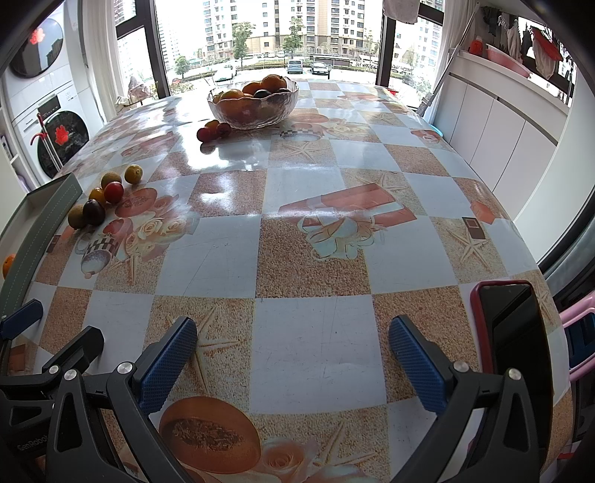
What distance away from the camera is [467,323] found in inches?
4.25

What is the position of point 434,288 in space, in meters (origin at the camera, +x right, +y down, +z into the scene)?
(0.091, 0.022, 0.125)

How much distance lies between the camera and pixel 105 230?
16.2 centimetres

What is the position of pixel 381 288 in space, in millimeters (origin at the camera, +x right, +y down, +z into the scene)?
(53, 21, 127)

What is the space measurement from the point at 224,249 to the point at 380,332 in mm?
108

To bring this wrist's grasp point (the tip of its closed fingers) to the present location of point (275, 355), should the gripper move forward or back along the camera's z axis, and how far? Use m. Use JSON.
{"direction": "back", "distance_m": 0.023}

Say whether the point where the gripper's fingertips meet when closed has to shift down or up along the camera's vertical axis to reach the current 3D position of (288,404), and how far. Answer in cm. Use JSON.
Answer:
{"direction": "down", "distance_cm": 3.4}

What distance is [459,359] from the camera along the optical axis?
9.6 cm

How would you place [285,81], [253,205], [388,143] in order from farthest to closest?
[285,81]
[388,143]
[253,205]

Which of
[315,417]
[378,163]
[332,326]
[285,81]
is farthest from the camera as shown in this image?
[285,81]

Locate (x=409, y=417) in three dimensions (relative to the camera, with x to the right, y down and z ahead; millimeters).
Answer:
(59, 82, 81)

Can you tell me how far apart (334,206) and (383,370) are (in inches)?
4.67

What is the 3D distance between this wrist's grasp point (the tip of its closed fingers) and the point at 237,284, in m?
0.04

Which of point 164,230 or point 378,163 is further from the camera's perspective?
point 378,163

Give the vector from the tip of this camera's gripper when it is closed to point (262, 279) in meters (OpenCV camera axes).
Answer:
(-0.018, -0.021, 0.003)

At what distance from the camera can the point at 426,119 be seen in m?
1.44

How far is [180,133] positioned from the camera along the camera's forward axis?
275 mm

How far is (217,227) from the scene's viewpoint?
0.513ft

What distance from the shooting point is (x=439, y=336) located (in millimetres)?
106

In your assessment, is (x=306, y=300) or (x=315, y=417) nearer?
(x=315, y=417)

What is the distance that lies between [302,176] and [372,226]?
7.7cm

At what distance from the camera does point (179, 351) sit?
8.8 cm

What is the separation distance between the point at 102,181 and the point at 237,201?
0.567 feet

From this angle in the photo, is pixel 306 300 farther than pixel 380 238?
No

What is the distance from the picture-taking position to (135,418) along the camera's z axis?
40 mm

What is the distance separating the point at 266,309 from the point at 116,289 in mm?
112

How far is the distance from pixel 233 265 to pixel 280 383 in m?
0.07
